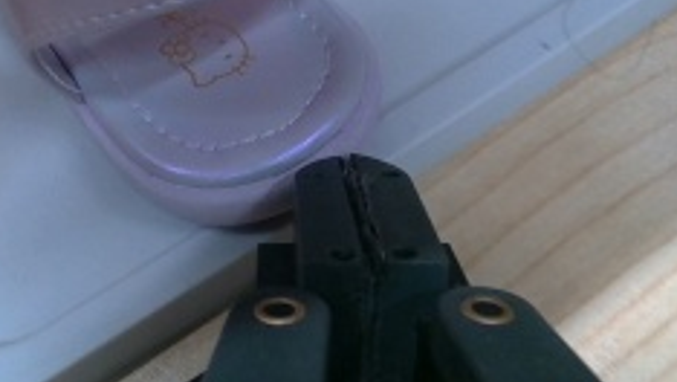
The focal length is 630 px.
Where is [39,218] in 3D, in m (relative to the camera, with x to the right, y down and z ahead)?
(-0.059, 0.005, 0.118)

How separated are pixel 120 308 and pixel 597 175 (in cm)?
9.4

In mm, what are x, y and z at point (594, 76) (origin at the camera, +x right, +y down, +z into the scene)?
(55, -25, 140)

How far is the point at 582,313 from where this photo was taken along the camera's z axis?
0.379 ft

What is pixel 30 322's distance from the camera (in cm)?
10.8

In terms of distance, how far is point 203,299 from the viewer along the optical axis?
0.113m

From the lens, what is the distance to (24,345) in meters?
0.105

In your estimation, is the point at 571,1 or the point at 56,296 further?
the point at 571,1

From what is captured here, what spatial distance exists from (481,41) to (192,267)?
0.248 ft

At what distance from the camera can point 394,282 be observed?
75mm

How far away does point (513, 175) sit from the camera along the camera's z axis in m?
0.129

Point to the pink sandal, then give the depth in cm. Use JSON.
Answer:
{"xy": [209, 44], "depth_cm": 10.1}

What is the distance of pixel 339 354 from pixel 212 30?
0.191ft

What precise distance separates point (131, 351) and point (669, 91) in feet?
0.394

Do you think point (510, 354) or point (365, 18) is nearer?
point (510, 354)

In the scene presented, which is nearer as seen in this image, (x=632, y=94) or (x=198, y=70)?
(x=198, y=70)

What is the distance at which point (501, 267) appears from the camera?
0.120m

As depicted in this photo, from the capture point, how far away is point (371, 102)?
0.104 meters
